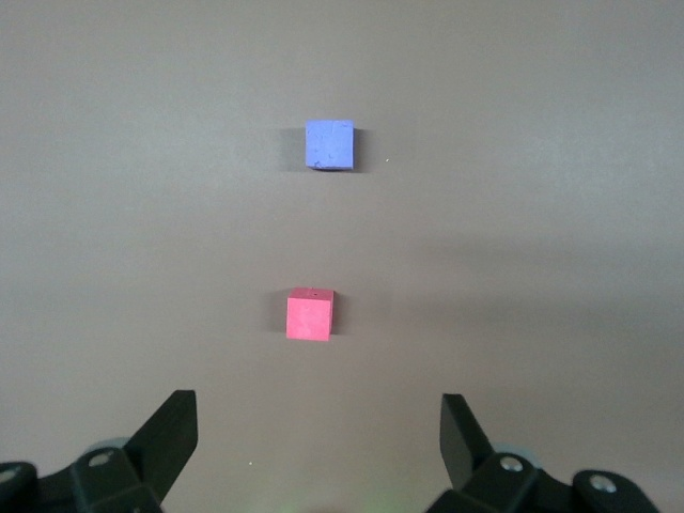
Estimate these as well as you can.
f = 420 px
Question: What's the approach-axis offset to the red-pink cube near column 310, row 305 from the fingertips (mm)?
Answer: 406

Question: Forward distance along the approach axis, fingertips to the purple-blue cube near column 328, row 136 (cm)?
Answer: 39.0

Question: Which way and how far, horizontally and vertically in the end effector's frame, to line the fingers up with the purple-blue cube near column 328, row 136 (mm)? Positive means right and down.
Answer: -12, -190

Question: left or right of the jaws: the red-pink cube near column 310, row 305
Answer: left

